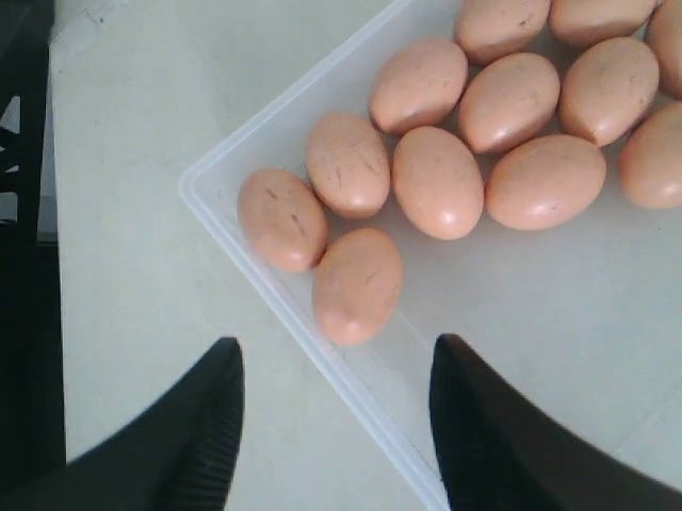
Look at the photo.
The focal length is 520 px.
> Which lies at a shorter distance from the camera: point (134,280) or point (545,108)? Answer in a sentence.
Of the two, point (134,280) and point (545,108), the one nearest the camera is point (545,108).
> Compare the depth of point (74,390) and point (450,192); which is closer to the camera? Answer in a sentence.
Comparing point (74,390) and point (450,192), the smaller distance from the camera belongs to point (450,192).
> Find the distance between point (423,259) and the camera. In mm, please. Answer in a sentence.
Measured from the camera, point (423,259) is 288 mm away.
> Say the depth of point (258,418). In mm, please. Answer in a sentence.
From where the picture was taken, point (258,418) is about 280 mm away.
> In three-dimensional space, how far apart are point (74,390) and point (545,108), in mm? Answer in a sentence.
The 3D distance between point (74,390) and point (545,108) comes to 290 mm.
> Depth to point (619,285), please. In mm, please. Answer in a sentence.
The distance between the camera and point (619,285) comes out to 279 mm.
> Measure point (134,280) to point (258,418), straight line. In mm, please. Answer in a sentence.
The distance of point (134,280) from point (258,418) is about 105 mm.
